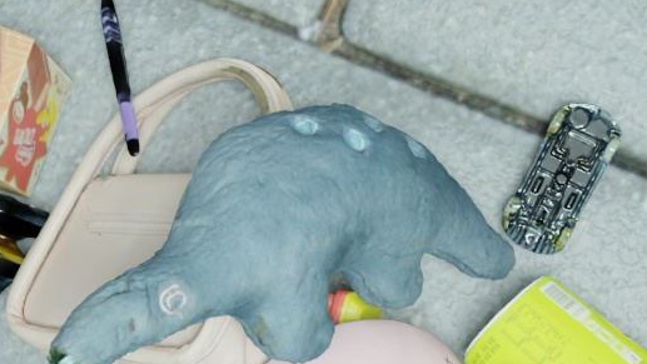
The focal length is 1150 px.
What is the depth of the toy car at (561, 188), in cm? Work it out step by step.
Opposite edges: (596, 105), (521, 247)
Real size ≈ 10.8 cm
Size in pixels = √((596 - 521)² + (247 - 105)²) = 161 px
Depth = focal length × real size / size in pixels = 1150 × 10.8 / 161 = 77.1 cm
